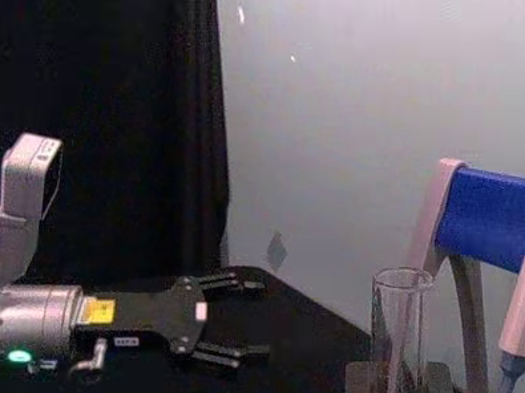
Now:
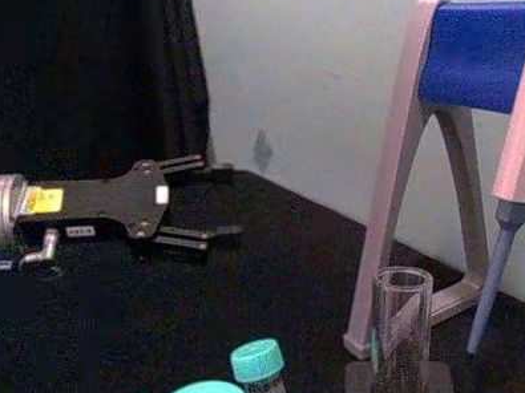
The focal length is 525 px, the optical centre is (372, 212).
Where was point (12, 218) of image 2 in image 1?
[70, 327]
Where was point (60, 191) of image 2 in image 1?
[112, 303]
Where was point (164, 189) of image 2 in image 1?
[203, 305]
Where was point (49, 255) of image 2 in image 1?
[99, 364]
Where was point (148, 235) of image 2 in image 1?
[188, 351]
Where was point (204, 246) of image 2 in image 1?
[236, 363]
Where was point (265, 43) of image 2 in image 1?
[290, 157]
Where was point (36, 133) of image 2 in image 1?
[66, 220]
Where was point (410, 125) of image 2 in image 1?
[426, 267]
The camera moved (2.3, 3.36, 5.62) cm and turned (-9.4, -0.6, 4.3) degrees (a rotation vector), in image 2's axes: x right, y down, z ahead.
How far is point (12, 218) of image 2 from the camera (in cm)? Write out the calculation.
In image 1: (70, 327)
Lens distortion: small
Without the rotation = (70, 327) rotated by (9.4, 0.6, -4.3) degrees = (91, 260)
Shift in x = 91 - 12 = 79 px
Pixels from centre = 91 - 372 = -281 px
Depth = (focal length * move right - pixels from centre * move ahead) / shift = (525 * 2.3 - (-281) * 5.62) / 79 = (1207.5 - (-1579.22)) / 79 = 2786.72 / 79 = 35.3 cm
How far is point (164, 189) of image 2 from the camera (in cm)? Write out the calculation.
In image 1: (203, 305)
Lens distortion: small
Without the rotation = (203, 305) rotated by (9.4, 0.6, -4.3) degrees = (216, 230)
Shift in x = 216 - 164 = 52 px
Pixels from centre = 216 - 372 = -156 px
Depth = (focal length * move right - pixels from centre * move ahead) / shift = (525 * 2.3 - (-156) * 5.62) / 52 = (1207.5 - (-876.72)) / 52 = 2084.22 / 52 = 40.1 cm
